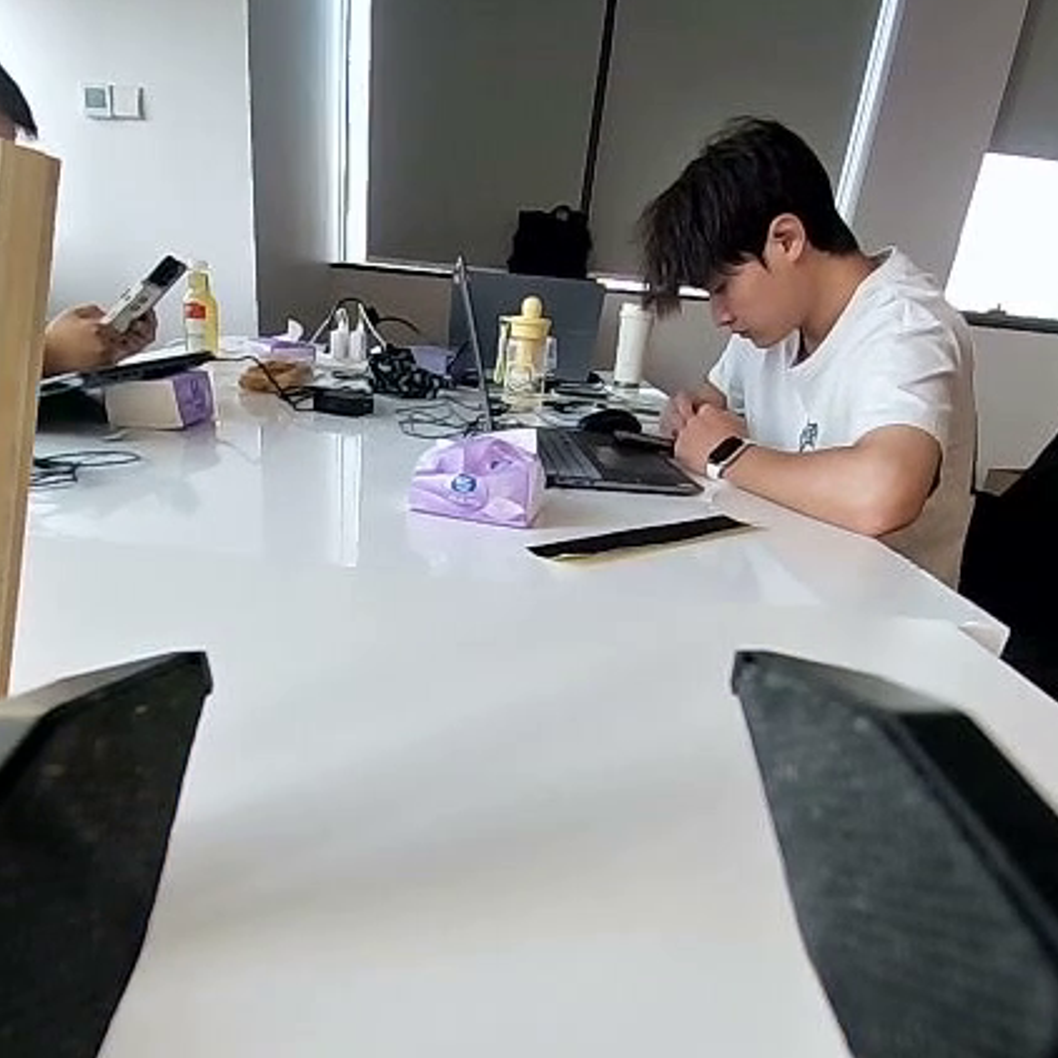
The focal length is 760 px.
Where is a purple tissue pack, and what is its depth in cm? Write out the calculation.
Position in the image: (485, 480)
Opposite edges: (414, 478), (542, 478)
Size in the image = 542 - 414 = 128 px
Actual size: about 12.0 cm
Distance = focal length * actual size / size in the image = 760 * 12.0 / 128 = 71.2 cm
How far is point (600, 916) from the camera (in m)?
0.283
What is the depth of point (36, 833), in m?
0.067
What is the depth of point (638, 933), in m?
0.277
